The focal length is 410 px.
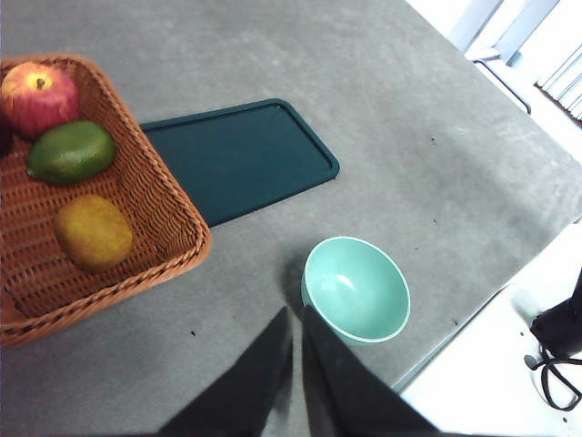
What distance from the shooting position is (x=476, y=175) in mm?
730

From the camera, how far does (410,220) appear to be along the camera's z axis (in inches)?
23.60

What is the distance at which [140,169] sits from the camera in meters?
0.423

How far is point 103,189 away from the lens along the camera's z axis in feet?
1.440

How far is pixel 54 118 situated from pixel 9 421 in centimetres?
26.9

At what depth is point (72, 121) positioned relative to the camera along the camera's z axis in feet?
1.351

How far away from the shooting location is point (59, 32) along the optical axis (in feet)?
1.849

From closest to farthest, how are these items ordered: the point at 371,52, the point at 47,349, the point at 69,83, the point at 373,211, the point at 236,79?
the point at 47,349, the point at 69,83, the point at 373,211, the point at 236,79, the point at 371,52

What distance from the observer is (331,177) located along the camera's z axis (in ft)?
1.919

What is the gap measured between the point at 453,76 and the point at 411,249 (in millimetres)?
541

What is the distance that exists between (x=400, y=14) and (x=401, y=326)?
2.876 ft

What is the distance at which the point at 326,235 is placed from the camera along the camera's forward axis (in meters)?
0.527

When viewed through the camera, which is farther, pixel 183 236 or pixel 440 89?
pixel 440 89

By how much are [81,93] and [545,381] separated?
2.106 feet

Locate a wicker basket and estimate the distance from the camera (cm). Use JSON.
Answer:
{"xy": [174, 214], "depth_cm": 40.2}

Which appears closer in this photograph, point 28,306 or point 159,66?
point 28,306

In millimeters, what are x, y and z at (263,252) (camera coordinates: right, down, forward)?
(-40, 39, 477)

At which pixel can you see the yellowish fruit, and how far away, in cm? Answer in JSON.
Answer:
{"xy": [94, 233], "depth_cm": 35.7}

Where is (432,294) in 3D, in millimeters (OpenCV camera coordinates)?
(172, 97, 532)
